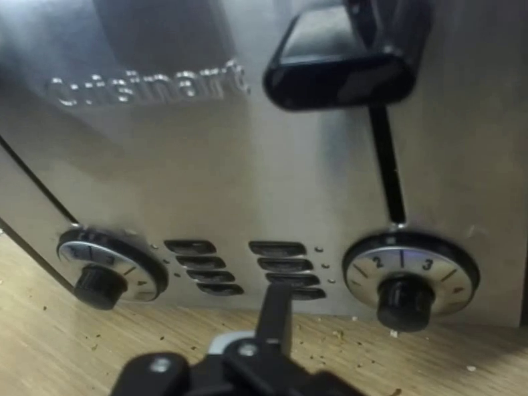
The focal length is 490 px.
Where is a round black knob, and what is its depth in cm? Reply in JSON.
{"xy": [406, 304], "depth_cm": 17.4}
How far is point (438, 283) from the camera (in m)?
0.18
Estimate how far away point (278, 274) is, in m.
0.21
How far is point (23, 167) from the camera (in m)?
0.19
